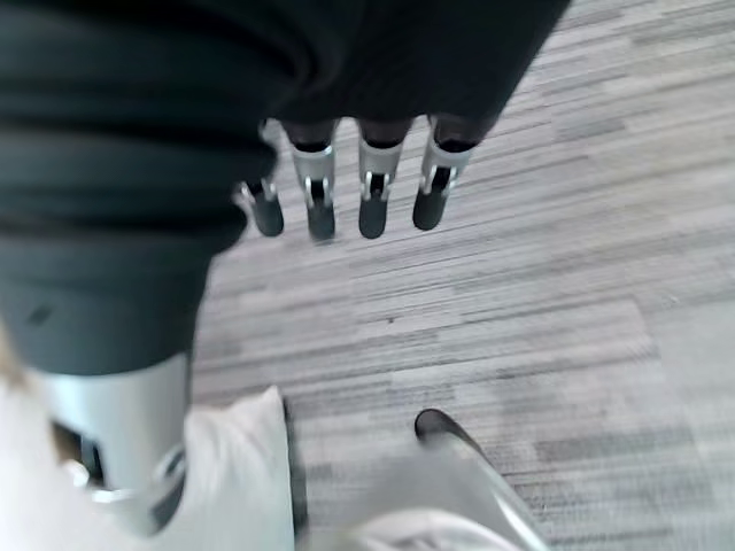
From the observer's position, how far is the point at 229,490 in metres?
0.448

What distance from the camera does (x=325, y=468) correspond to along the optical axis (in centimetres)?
57.4

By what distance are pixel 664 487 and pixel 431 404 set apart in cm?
31.3

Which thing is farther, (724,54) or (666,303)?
(724,54)

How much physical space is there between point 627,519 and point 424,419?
283 mm

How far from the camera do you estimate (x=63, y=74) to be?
0.040 meters

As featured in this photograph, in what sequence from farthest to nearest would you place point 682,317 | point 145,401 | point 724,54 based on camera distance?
point 724,54, point 682,317, point 145,401

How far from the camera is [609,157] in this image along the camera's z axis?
62.7cm

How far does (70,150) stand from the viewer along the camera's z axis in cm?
4.3

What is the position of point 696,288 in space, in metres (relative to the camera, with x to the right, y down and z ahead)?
(0.512, -0.006, 0.534)

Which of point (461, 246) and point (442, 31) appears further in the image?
point (461, 246)

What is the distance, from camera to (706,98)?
621 mm

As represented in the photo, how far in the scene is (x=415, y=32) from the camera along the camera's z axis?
0.065 m

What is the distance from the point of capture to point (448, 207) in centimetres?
67.1

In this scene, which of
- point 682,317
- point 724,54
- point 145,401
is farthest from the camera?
point 724,54

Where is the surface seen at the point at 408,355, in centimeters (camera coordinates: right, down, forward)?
(9.7, 10.4, 60.3)

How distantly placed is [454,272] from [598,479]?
0.355 m

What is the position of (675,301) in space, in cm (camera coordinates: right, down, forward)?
(48.2, 1.2, 53.6)

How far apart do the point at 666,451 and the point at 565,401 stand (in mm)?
133

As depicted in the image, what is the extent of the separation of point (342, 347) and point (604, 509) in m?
0.428

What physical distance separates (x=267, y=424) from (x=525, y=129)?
695mm

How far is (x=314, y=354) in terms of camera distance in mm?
641
